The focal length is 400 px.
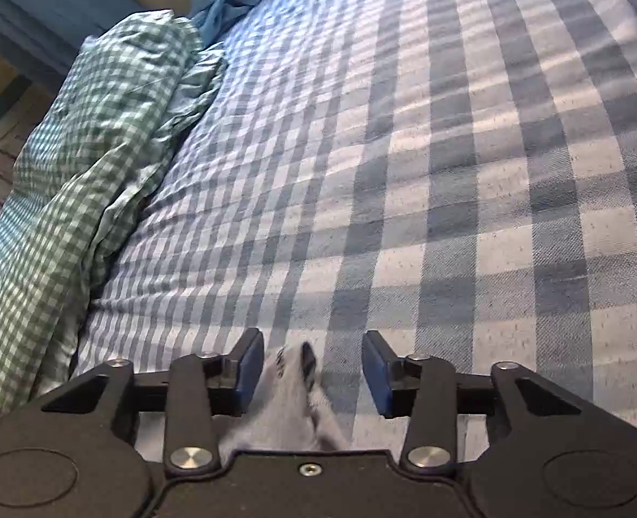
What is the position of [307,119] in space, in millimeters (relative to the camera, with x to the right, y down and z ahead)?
(-11, -138, 385)

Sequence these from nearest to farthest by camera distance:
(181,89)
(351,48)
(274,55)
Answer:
(351,48), (274,55), (181,89)

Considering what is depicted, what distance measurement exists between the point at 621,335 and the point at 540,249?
6.4cm

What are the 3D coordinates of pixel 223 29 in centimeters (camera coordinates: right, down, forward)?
(-20.5, -49.7, 76.1)

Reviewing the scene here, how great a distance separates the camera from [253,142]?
431 mm

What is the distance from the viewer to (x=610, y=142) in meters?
0.18

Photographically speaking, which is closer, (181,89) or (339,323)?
(339,323)

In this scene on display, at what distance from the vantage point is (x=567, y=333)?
163 mm

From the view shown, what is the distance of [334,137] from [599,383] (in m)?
0.28

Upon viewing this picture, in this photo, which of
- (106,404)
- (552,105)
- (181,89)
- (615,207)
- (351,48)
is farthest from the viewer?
(181,89)

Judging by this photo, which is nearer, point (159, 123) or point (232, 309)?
point (232, 309)

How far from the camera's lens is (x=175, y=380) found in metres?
0.08

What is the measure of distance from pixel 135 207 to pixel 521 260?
49.2 centimetres

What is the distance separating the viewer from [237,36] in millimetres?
693

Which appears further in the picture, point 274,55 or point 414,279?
point 274,55

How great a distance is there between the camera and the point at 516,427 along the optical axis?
0.06 m

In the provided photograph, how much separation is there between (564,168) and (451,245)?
0.08 m

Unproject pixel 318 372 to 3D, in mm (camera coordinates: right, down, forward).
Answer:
(0, 69, 239)

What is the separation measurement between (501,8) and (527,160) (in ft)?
0.61

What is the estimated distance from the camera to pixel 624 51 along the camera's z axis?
0.636 feet

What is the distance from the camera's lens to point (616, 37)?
0.663 ft

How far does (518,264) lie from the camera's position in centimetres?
19.4

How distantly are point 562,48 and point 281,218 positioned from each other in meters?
0.26
